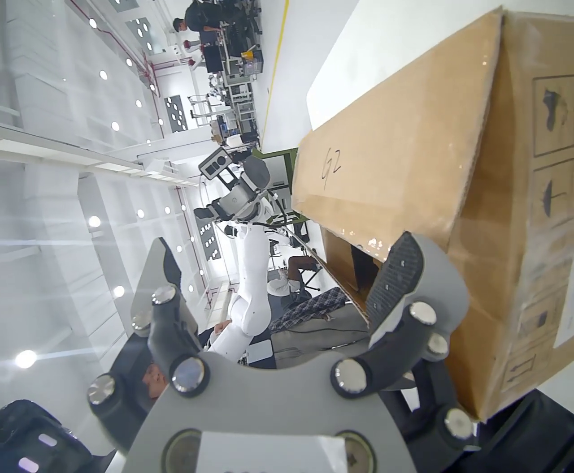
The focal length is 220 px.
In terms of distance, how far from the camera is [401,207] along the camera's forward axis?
0.11 m

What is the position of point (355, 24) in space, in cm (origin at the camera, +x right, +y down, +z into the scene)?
(14.3, -38.3, 36.6)

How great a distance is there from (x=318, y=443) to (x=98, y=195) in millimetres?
5667

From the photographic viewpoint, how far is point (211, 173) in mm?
429

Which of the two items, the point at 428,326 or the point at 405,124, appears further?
the point at 405,124

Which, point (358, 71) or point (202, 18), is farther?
point (202, 18)

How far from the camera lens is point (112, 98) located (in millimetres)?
4656

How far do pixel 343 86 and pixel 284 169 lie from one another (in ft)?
4.93

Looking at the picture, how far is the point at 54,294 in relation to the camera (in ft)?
10.88

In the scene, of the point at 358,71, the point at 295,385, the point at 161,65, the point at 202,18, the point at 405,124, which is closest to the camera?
the point at 295,385

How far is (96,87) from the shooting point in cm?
422.4

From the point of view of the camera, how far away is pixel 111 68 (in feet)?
15.15

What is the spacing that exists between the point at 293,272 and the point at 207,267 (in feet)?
14.94

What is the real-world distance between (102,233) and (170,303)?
5.57 m

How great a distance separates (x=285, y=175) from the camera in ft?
6.49

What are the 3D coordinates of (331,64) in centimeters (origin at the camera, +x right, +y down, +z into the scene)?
(12.3, -38.5, 47.3)

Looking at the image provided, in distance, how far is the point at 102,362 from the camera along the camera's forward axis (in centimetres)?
383.3

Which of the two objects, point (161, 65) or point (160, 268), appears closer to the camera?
point (160, 268)

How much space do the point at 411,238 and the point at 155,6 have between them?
7176mm

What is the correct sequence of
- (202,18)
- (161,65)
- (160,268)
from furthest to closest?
(161,65)
(202,18)
(160,268)

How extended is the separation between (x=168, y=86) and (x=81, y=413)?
7.59 m

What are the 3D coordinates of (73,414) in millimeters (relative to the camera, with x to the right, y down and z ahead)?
(-3185, 2867, 2961)

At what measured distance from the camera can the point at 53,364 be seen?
2.99m
